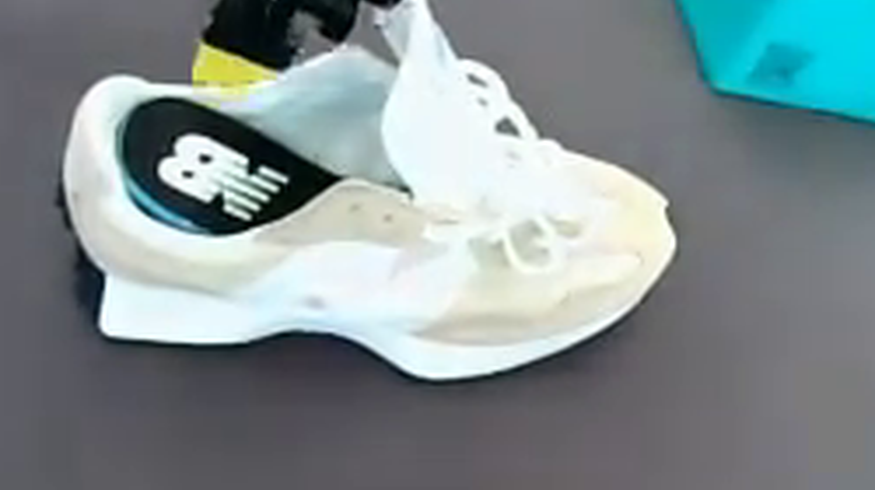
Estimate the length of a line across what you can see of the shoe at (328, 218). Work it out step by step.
Real span ≈ 21.3 cm
Edge pixels: (105, 283), (566, 151)
Span in the image = √((566 - 105)² + (283 - 151)²) = 480 px
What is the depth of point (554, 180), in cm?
32.3
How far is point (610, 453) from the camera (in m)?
0.353
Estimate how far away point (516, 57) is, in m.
0.454
